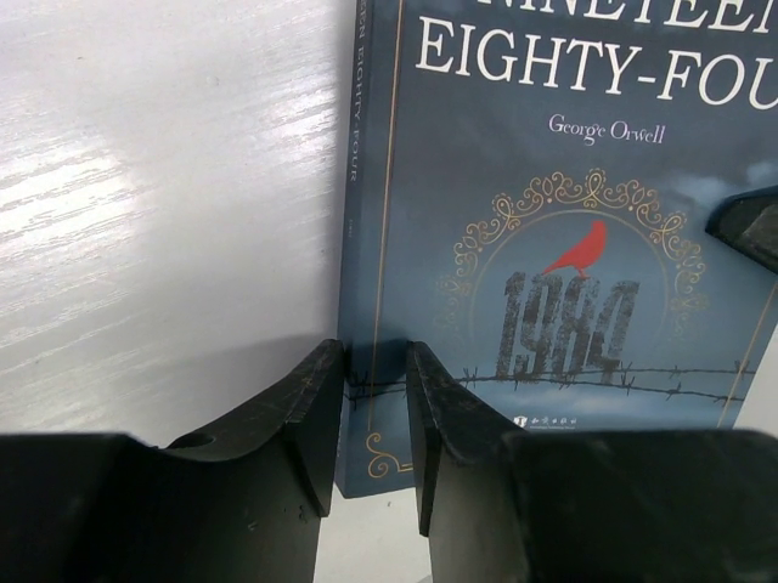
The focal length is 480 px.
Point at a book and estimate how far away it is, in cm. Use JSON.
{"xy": [547, 148], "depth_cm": 13.4}
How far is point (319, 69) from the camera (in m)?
0.131
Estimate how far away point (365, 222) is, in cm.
13.3
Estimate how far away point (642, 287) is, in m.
0.153
